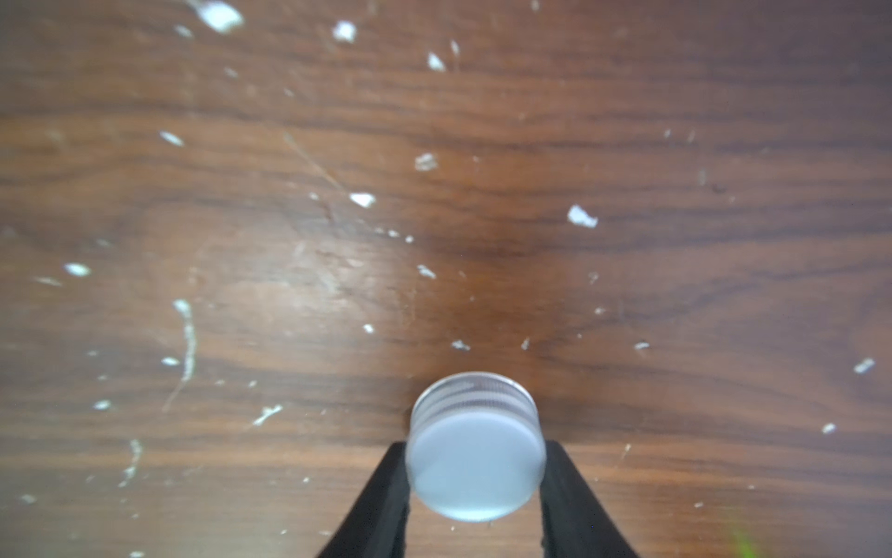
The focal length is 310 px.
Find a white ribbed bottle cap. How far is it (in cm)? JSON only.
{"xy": [475, 448], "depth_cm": 8.4}
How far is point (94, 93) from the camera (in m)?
0.06
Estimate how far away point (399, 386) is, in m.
0.09
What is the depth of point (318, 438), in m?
0.10
